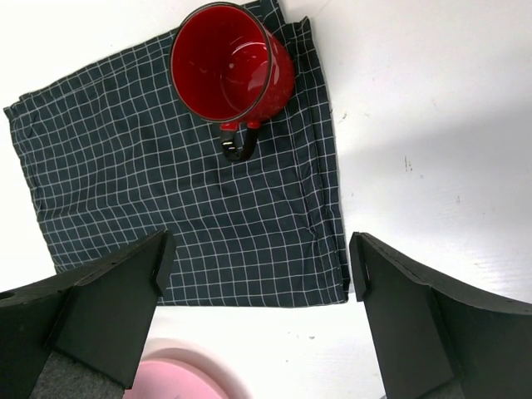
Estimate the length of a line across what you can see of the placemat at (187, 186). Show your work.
True span ≈ 30.8 cm
Endpoints: (150, 39), (218, 305)
Apparent span = sqrt((218 - 150)^2 + (305 - 39)^2) = 275 px
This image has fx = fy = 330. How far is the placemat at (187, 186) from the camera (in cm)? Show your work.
Distance = focal length * true span / apparent span = 330 * 30.8 / 275 = 37.0 cm
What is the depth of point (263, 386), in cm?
39.8
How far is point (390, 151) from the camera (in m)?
0.30
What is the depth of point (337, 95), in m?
0.31
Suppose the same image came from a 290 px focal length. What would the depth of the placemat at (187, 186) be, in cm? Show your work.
Distance = focal length * true span / apparent span = 290 * 30.8 / 275 = 32.5 cm
